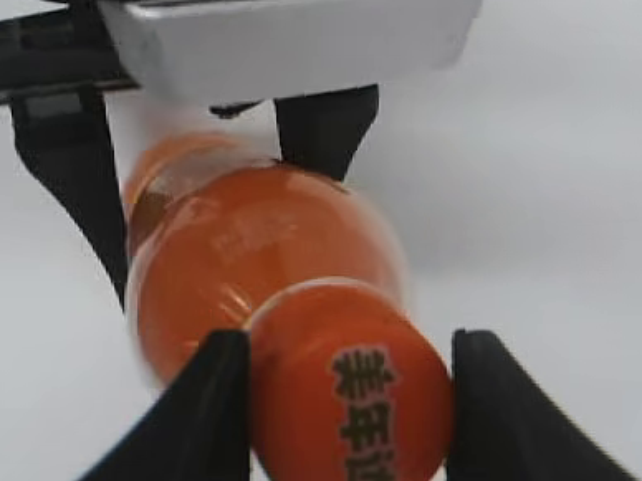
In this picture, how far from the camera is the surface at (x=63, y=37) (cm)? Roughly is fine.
It's about 22 cm away.
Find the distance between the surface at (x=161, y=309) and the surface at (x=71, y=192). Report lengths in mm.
Looks like 86 mm.
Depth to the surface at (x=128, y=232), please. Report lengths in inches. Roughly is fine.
Depth: 9 in.
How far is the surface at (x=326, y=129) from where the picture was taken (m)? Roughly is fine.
It's 0.24 m away.
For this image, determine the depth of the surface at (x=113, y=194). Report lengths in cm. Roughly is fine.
Close to 23 cm.
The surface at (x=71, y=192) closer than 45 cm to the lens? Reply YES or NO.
YES.
